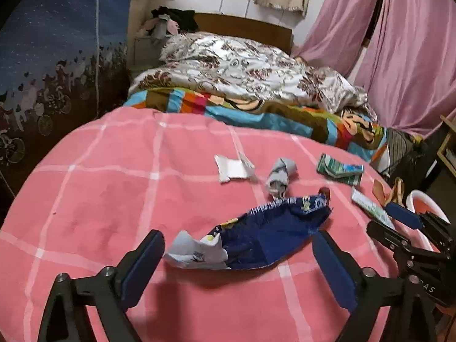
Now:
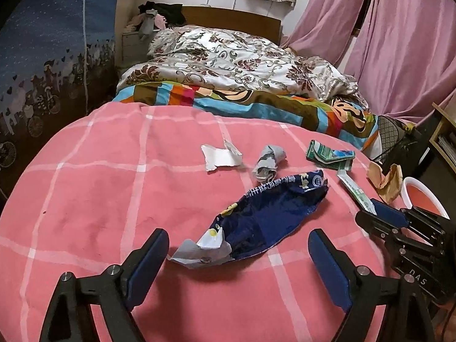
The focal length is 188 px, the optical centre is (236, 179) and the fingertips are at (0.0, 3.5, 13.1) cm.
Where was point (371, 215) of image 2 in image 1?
[382, 225]
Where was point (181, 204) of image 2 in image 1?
[194, 213]
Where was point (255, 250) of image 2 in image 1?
[262, 262]
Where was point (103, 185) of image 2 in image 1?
[115, 190]
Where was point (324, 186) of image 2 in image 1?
[326, 207]
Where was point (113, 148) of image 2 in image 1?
[126, 154]
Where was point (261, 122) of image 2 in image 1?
[273, 133]
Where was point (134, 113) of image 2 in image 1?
[147, 120]
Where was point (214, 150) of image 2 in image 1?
[227, 161]
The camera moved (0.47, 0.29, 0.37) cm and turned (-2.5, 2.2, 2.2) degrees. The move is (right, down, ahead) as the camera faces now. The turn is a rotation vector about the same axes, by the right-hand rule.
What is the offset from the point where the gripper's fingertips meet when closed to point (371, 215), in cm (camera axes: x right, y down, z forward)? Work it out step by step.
In image 1: (382, 225)
Lens distortion: too large to triangulate
Depth by eye: about 15.0 cm
Right of the camera: about 13.4 cm
Down from the camera: about 3.6 cm
Offset = (right, down, depth) - fingertips = (13.4, 3.6, 15.0) - (0.0, 3.5, 13.1) = (13.4, 0.1, 1.9) cm
Between the fingers? no
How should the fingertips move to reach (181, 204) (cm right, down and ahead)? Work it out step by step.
In image 1: (194, 213)
Lens distortion: small
Corrected for the turn = (194, 213) rotated by (2.5, -2.2, -2.2) degrees = (188, 207)
Disparity in x = 188 - 181 = 7 px, too small to triangulate
Depth by eye: about 14.9 cm
Right of the camera: about -4.5 cm
Down from the camera: about 2.1 cm
Offset = (right, down, depth) - fingertips = (-4.5, 2.1, 14.9) - (0.0, 3.5, 13.1) = (-4.5, -1.4, 1.8) cm
Between the fingers? no
